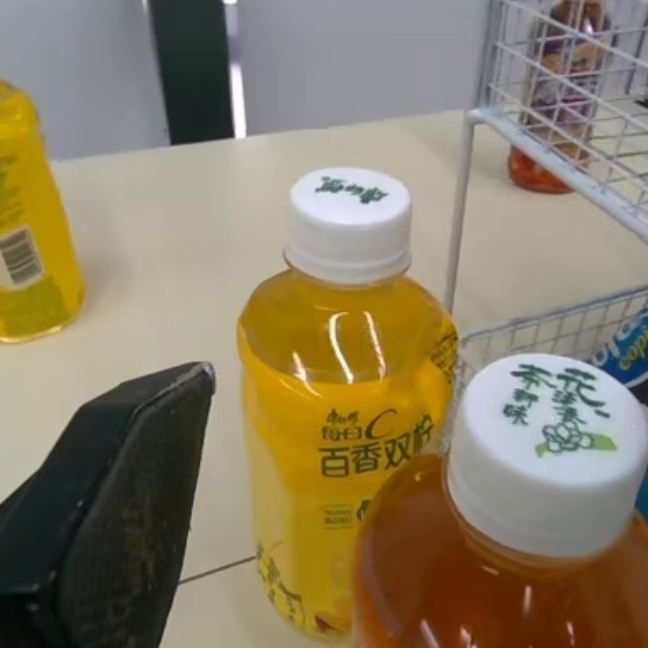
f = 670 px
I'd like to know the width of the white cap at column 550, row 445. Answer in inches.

1.1

